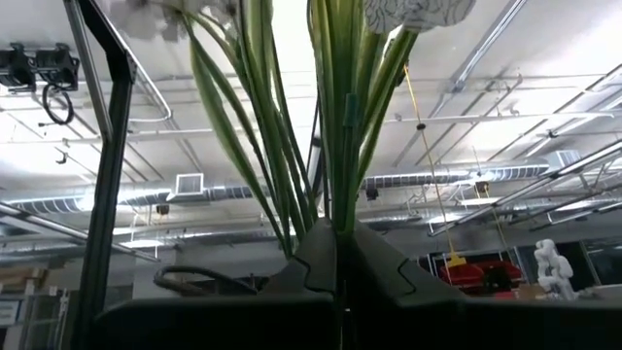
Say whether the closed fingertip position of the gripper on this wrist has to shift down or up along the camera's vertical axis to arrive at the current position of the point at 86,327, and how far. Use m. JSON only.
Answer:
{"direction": "down", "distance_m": 0.263}

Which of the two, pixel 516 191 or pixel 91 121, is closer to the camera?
pixel 91 121

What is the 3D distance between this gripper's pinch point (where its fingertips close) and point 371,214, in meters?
4.800

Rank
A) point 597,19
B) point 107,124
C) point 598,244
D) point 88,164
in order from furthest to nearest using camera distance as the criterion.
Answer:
point 598,244 → point 88,164 → point 597,19 → point 107,124

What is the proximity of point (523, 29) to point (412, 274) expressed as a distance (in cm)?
324.8

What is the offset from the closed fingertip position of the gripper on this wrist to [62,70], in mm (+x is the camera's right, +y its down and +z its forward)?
(-1754, -757, 2050)

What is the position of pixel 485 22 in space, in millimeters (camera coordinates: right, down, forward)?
(1371, -1219, 2461)

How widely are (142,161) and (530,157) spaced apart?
515.0 centimetres

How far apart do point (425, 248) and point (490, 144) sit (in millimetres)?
1803

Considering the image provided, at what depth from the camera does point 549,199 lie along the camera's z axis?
4984mm

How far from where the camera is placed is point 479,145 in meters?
4.003

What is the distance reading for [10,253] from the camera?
3577 millimetres

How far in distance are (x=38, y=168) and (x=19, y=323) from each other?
1.583m

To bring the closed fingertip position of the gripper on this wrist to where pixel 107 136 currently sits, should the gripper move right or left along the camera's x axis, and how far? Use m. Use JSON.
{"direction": "left", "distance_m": 0.482}

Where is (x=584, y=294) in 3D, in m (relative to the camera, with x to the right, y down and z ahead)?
(2.613, 1.130, 2.980)

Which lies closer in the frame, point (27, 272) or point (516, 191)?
point (27, 272)

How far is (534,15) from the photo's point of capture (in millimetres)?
2424

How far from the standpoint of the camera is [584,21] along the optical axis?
2515 millimetres

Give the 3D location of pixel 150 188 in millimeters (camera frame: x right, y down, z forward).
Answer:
(-2005, 143, 3845)

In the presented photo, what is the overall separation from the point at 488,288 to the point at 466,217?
1182mm

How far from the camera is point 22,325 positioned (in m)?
3.175

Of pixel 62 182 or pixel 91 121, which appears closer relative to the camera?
pixel 91 121

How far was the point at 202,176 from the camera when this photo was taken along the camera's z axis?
394.4 centimetres

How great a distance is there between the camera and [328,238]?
8.7cm

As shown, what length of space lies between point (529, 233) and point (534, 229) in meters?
0.123

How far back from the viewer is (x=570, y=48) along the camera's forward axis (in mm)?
2750

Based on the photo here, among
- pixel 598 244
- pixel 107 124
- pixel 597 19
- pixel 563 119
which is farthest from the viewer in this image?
pixel 598 244
